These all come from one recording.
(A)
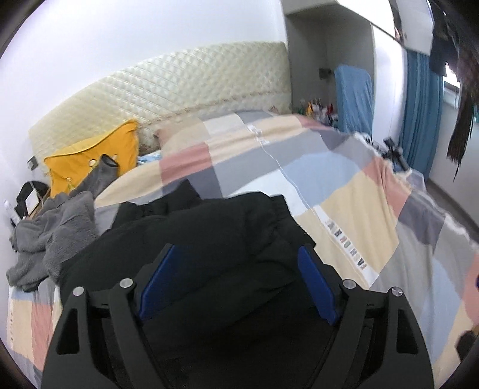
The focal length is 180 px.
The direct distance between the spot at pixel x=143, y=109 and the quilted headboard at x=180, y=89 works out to 21.5 cm.
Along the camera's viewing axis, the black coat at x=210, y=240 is 21.5 cm out.
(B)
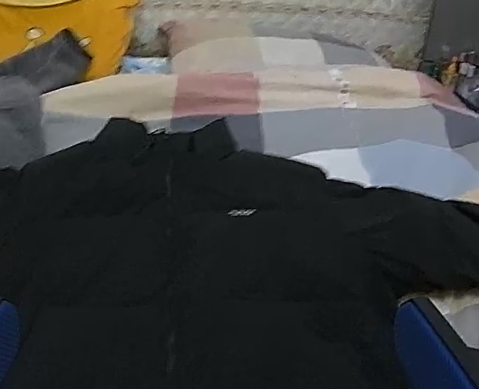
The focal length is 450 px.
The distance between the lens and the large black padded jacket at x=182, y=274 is 49.8 cm.
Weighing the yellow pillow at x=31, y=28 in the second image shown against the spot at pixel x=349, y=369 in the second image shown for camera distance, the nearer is the spot at pixel x=349, y=369 in the second image shown.
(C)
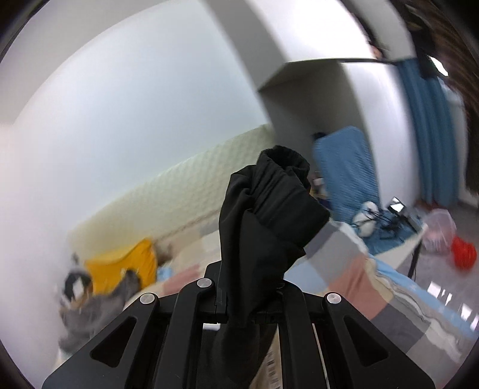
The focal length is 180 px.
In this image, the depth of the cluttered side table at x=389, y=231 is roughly 65.1 cm.
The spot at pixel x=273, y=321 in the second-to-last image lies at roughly 45.3 cm from the camera.
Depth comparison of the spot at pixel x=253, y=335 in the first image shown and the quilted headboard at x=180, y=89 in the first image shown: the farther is the quilted headboard at x=180, y=89 in the first image shown.
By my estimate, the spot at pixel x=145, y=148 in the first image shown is 90.4 cm from the camera.
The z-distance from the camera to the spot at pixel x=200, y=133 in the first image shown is 74.8 cm.
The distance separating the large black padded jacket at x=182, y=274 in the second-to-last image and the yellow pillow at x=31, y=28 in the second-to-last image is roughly 90.8 cm.
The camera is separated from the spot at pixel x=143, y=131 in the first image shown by 85.6 cm.
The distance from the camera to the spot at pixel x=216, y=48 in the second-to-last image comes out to 108.9 cm.
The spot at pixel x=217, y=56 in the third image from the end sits 77.9 cm from the camera.
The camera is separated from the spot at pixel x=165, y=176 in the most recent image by 103.9 cm.
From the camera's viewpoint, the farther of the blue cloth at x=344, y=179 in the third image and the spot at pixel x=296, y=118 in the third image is the spot at pixel x=296, y=118 in the third image.
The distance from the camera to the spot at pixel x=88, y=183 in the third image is 101.6 cm.
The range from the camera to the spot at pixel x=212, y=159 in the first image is 62.2 cm.
